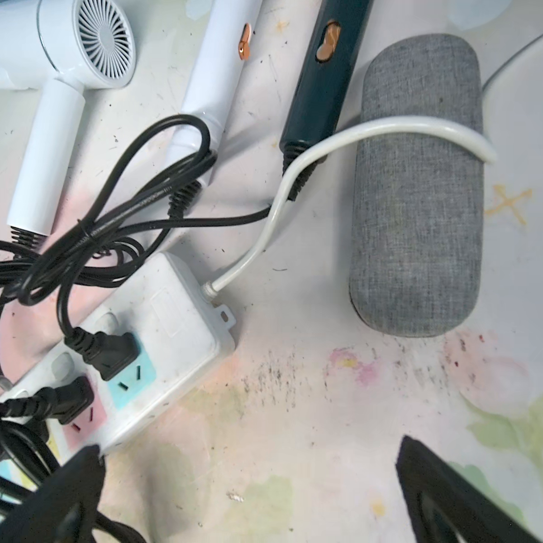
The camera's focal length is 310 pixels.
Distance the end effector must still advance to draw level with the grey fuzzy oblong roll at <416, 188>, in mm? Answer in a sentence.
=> In the gripper's forward direction, the gap from the tips to the grey fuzzy oblong roll at <416, 188> measures 95 mm.
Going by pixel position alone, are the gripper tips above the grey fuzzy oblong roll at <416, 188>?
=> No.
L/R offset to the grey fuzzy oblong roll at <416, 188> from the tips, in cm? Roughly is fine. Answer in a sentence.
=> Compared with the fingertips, the grey fuzzy oblong roll at <416, 188> sits off to the side by 9 cm right.
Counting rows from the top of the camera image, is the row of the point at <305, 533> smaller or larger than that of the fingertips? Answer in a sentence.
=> The row number is larger for the point at <305, 533>.
